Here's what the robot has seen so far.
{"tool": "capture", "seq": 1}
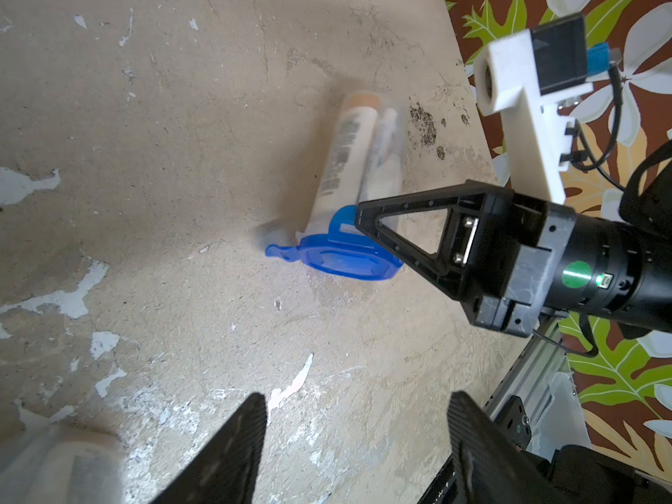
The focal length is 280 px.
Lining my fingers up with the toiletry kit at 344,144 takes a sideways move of 1.5 cm left.
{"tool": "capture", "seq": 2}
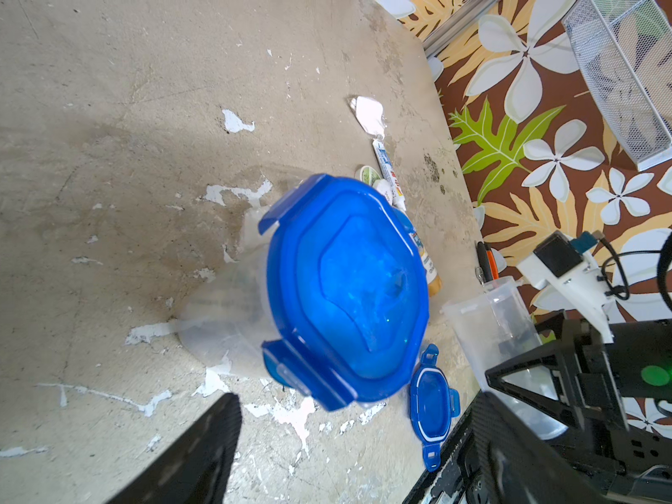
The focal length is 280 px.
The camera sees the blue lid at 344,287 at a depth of 10.3 cm.
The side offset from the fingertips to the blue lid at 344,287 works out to 0.7 cm left.
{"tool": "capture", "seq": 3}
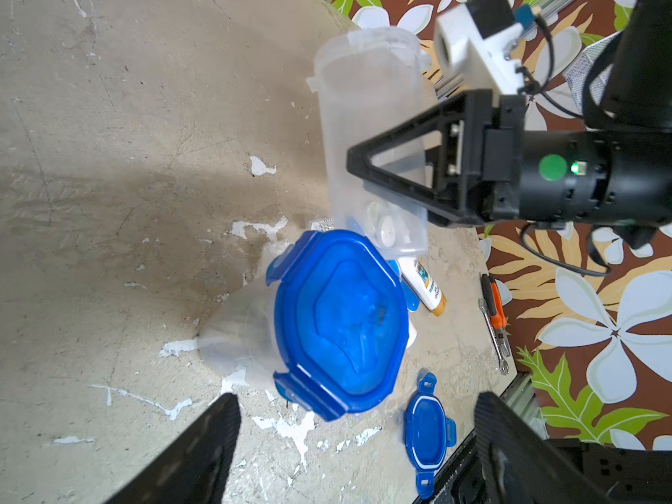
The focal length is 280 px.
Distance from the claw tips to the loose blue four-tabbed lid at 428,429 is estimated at 33.7 cm.
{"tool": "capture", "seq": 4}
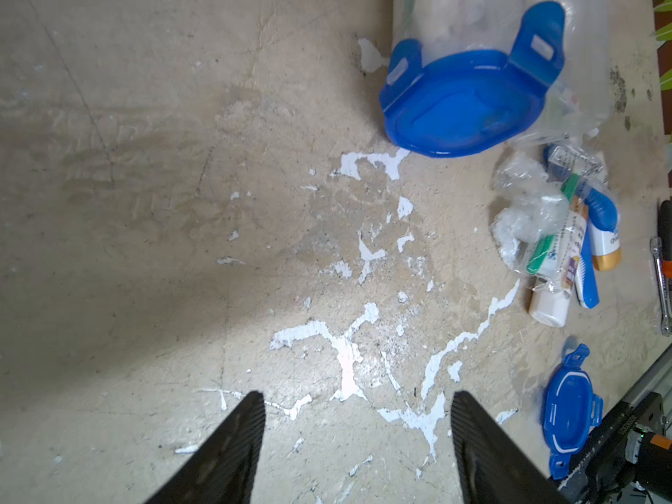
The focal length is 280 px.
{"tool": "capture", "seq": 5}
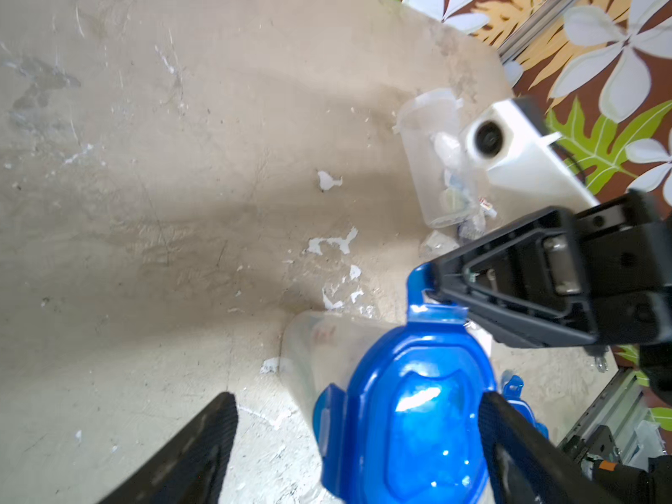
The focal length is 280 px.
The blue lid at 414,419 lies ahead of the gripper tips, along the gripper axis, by 1.2 cm.
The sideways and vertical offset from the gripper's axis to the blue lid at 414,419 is 2.2 cm right and 2.3 cm down.
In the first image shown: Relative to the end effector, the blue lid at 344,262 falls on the left.
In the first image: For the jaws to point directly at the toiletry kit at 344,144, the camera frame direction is up.
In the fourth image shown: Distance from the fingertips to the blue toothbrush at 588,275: 33.4 cm.
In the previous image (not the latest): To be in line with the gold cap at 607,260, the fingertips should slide 26.7 cm right.
